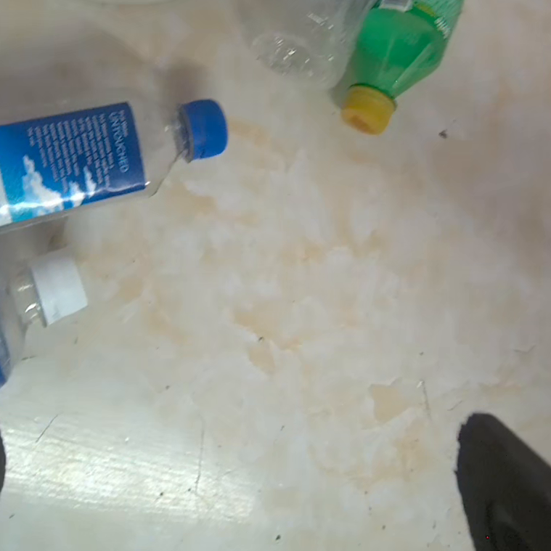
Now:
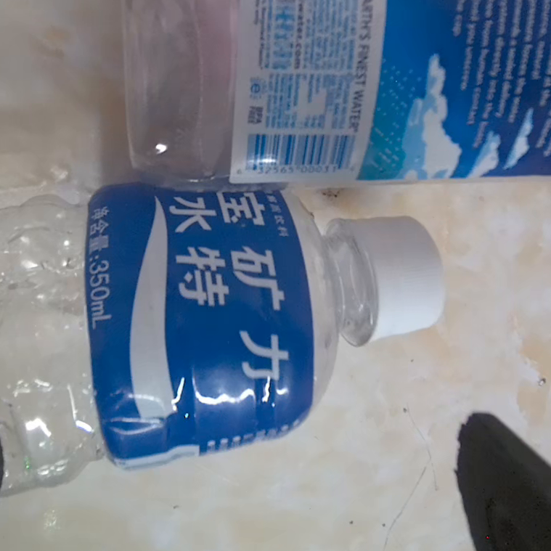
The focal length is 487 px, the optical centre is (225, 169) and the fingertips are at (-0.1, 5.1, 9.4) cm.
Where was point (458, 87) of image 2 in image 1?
[42, 166]
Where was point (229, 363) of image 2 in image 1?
out of view
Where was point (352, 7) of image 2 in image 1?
out of view
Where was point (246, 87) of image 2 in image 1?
out of view
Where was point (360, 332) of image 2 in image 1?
[42, 316]
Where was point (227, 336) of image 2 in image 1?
out of view
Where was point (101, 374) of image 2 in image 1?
out of view
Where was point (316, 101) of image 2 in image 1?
out of view
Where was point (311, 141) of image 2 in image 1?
out of view
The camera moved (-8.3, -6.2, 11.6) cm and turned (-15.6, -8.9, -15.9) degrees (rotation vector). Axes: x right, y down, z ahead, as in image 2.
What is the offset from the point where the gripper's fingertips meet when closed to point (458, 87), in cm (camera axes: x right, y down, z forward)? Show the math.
Same point in image 1: (42, 166)
Lens distortion: small
Without the rotation = (42, 166) rotated by (15.6, 8.9, 15.9) degrees = (143, -7)
Disparity in x = 143 - 458 = -315 px
Pixels from centre = 143 - 225 = -82 px
Depth = (focal length * move right - pixels from centre * move ahead) / disparity = (487 * (-8.3) - (-82) * 11.6) / (-315) = (-4042.1 - (-951.2)) / (-315) = -3090.9 / (-315) = 9.8 cm
Right of the camera ≈ 4.7 cm
Down from the camera ≈ -1.5 cm
Offset = (right, down, depth) - fingertips = (4.7, -1.5, 9.8) - (-0.1, 5.1, 9.4) = (4.8, -6.6, 0.4) cm
Would the fingertips close on that exact spot? no
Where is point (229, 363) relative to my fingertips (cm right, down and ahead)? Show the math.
Same point in image 1: out of view, so can't triangulate
Depth by eye ≈ 9.6 cm
Right of the camera ≈ 0.1 cm
Down from the camera ≈ 3.6 cm
Offset = (right, down, depth) - fingertips = (0.1, 3.6, 9.6) - (-0.1, 5.1, 9.4) = (0.2, -1.5, 0.2) cm
Would the fingertips close on that exact spot? maybe
